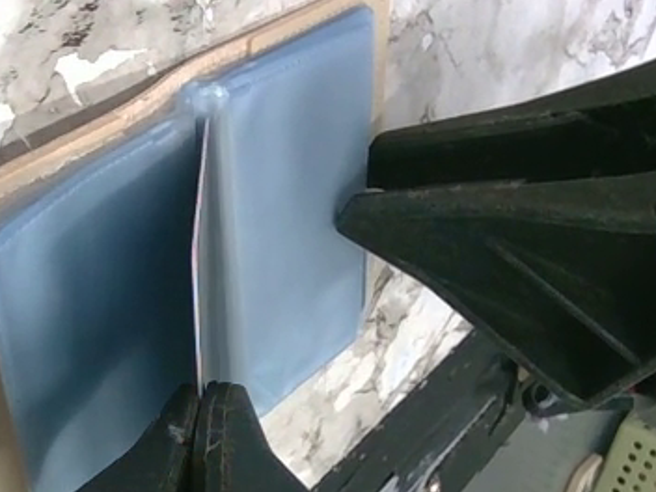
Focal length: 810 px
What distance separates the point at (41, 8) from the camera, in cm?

around 13.1 centimeters

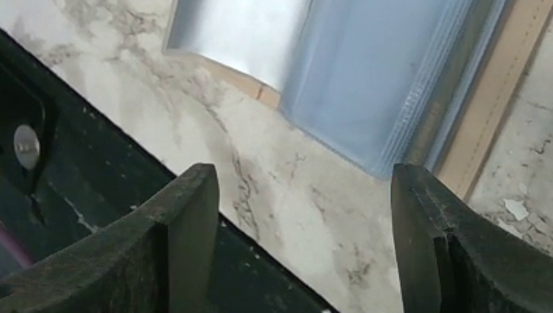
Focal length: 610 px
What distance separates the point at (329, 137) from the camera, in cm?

around 23.6 centimeters

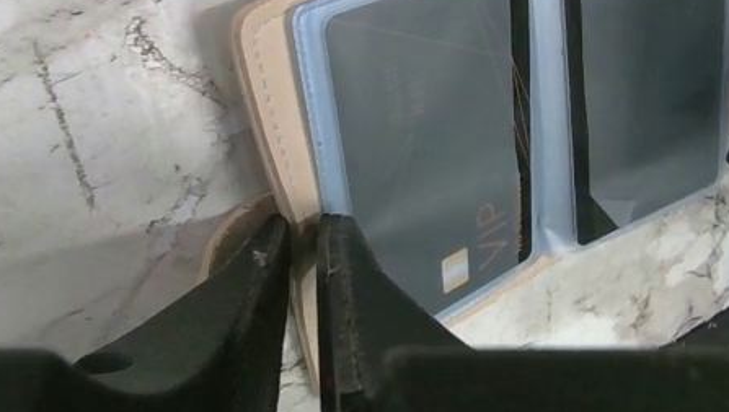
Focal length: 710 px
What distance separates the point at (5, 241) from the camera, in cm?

around 12.3 centimeters

